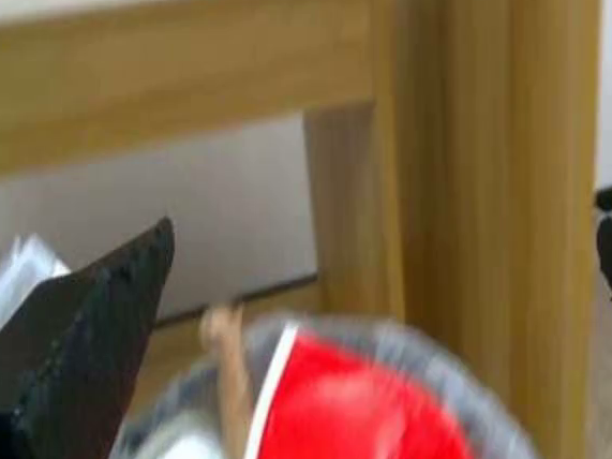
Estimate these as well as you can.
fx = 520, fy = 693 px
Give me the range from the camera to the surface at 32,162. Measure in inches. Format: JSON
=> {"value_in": 17.0}
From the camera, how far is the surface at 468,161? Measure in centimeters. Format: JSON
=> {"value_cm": 52.9}
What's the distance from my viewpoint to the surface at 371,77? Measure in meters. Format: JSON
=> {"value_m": 0.482}
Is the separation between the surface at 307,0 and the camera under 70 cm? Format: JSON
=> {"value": true}
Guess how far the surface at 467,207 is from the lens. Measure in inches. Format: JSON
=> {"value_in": 21.6}
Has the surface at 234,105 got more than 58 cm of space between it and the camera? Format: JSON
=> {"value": false}
